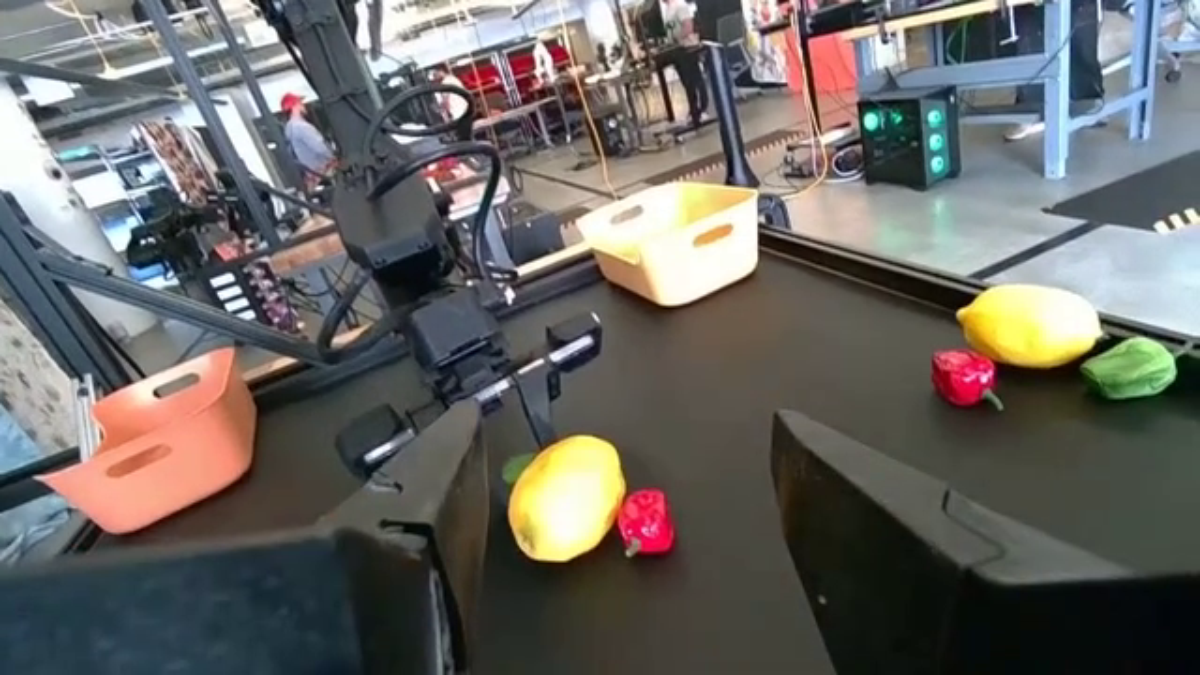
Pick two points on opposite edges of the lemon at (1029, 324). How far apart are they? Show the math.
True size ~ 4.8 cm
Edge pixels: (1029, 285), (1029, 366)
Size in the image = 366 - 285 = 81 px
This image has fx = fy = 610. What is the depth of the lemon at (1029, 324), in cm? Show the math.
Distance = focal length * true size / size in the image = 610 * 4.8 / 81 = 36.1 cm
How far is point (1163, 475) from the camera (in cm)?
27.4
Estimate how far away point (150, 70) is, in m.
3.744
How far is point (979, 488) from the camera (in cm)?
29.8
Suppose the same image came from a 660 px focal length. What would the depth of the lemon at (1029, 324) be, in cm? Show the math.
Distance = focal length * true size / size in the image = 660 * 4.8 / 81 = 39.1 cm
